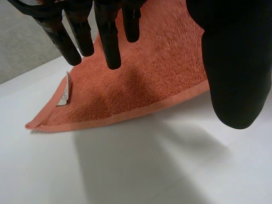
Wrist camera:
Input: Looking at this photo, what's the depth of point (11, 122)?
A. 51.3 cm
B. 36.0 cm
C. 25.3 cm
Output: C
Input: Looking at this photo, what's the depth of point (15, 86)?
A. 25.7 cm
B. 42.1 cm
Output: B
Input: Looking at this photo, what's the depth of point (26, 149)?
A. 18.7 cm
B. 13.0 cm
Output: A
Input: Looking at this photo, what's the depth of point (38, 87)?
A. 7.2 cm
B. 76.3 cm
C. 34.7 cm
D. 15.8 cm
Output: C
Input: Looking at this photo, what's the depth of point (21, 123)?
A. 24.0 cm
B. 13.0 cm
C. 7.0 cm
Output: A
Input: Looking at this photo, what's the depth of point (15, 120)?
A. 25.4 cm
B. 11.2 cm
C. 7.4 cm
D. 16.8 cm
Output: A
